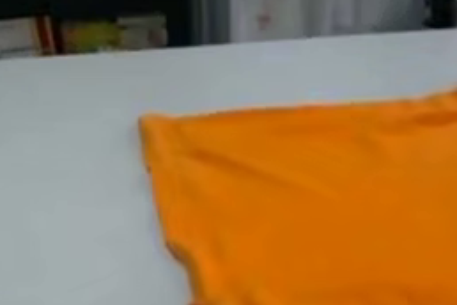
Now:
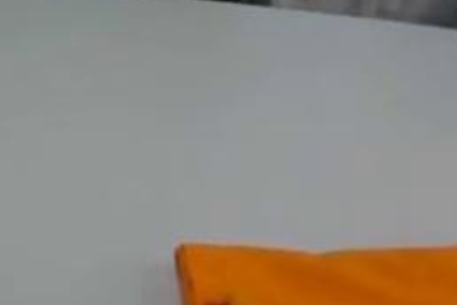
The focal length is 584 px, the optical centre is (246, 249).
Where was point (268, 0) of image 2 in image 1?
[228, 38]
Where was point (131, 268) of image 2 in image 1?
[119, 286]
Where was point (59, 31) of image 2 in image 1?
[32, 100]
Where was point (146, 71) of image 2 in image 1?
[113, 122]
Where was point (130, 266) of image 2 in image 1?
[118, 284]
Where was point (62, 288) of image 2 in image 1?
out of view
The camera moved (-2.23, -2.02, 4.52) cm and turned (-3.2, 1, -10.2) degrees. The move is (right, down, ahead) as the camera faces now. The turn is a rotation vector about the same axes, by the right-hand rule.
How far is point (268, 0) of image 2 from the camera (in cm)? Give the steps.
In image 1: (228, 38)
Lens distortion: small
Without the rotation = (228, 38) rotated by (3.2, -1, 10.2) degrees = (259, 0)
Shift in x = 259 − 268 = -9 px, too small to triangulate
Estimated depth ≈ 156.2 cm
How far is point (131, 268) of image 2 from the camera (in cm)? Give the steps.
In image 1: (119, 286)
Lens distortion: small
Without the rotation = (119, 286) rotated by (3.2, -1, 10.2) degrees = (107, 230)
Shift in y = 230 − 268 = -38 px
Pixels from centre = 230 − 249 = -19 px
Depth = (focal length × move down − pixels from centre × move ahead) ÷ shift = (584 × (-2.02) − (-19) × 4.52) ÷ (-38) = (-1179.68 − (-85.88)) ÷ (-38) = -1093.8 ÷ (-38) = 28.8 cm
